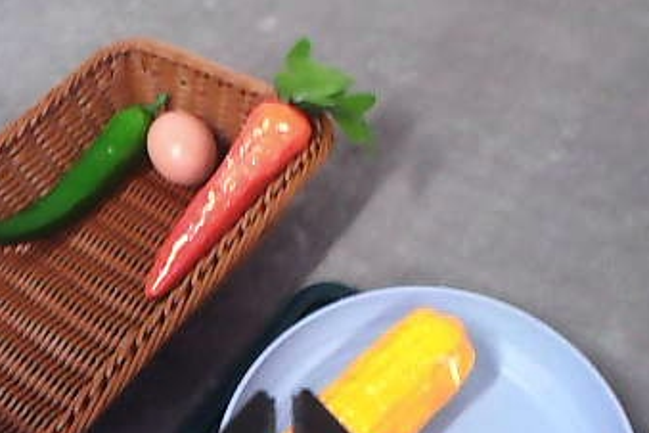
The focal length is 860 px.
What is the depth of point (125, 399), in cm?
48.9
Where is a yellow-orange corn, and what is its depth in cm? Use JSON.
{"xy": [389, 389], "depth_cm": 41.1}
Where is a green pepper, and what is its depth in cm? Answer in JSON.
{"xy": [64, 196], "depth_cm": 55.3}
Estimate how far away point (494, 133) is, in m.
0.59
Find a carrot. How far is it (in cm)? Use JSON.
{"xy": [232, 188], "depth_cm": 50.1}
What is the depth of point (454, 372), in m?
0.42
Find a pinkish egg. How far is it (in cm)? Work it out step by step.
Pixel: (182, 146)
Edge pixels: (163, 175), (200, 120)
Apparent size = sqrt((200 - 163)^2 + (175 - 120)^2) = 66 px
Actual size: about 4.4 cm
Depth = focal length * actual size / apparent size = 860 * 4.4 / 66 = 57.3 cm
